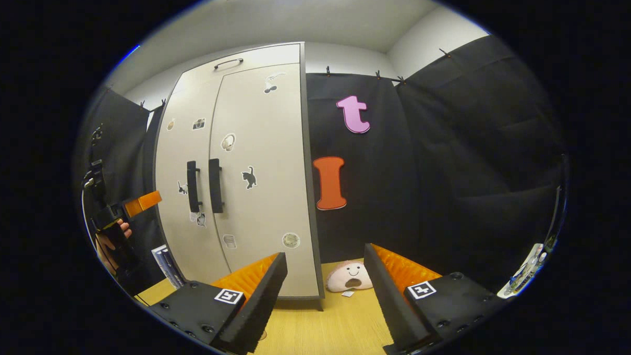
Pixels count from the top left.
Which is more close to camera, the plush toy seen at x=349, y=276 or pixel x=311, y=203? The nearer one is pixel x=311, y=203.
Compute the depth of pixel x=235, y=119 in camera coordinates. Around 393 millimeters.
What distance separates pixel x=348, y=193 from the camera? The camera is 926 millimeters from pixel x=348, y=193.
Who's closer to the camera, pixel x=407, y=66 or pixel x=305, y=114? Closer: pixel x=305, y=114
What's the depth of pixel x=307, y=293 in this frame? Looks like 403 millimeters.
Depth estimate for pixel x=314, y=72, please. Somewhere near 978 millimeters.
